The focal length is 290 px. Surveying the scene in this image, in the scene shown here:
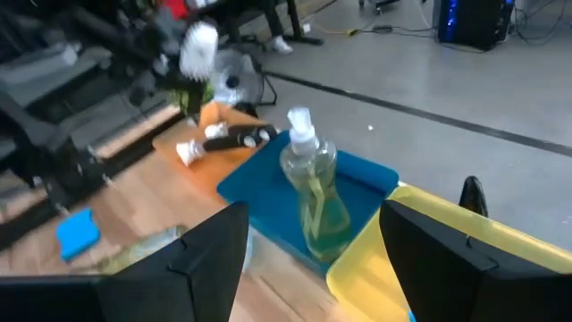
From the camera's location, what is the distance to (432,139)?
1.770m

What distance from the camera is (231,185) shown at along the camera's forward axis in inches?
20.65

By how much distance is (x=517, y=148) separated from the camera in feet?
5.165

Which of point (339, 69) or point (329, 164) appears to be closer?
point (329, 164)

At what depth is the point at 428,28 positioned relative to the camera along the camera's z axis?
289.4cm

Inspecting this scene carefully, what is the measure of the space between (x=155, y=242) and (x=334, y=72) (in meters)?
2.487

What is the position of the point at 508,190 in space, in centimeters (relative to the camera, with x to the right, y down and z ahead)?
(105.3, 14.6, 139.9)

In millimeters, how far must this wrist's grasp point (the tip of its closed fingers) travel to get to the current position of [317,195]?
214

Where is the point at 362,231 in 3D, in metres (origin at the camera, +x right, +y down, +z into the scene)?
(0.091, 0.091, 0.374)

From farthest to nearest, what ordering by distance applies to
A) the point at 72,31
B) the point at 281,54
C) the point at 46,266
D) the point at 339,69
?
the point at 281,54
the point at 339,69
the point at 46,266
the point at 72,31

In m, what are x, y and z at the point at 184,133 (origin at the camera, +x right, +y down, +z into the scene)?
(-0.270, -0.068, 0.723)

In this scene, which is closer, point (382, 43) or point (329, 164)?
point (329, 164)

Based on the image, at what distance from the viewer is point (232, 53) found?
7.618ft

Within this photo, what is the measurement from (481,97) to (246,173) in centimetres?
202.8

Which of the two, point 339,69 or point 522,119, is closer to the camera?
point 522,119

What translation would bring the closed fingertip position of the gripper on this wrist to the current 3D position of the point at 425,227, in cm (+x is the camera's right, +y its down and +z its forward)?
(2.7, 0.0, -2.9)

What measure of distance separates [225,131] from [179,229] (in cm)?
28.7

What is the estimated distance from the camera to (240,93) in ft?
7.503

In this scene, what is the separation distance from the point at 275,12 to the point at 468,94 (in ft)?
6.872

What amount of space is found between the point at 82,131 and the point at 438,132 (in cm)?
331.6

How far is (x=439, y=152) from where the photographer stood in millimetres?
1685

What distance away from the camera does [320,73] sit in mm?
2713

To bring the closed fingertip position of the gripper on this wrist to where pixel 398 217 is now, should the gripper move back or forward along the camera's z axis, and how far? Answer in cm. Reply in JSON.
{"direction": "back", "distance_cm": 1.8}

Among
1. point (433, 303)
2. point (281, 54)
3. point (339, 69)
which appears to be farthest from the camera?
point (281, 54)

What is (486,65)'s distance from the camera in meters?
2.209

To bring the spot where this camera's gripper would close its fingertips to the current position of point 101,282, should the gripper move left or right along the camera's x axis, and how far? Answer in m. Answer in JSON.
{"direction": "left", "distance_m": 0.033}

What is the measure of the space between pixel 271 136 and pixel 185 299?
1.670 feet
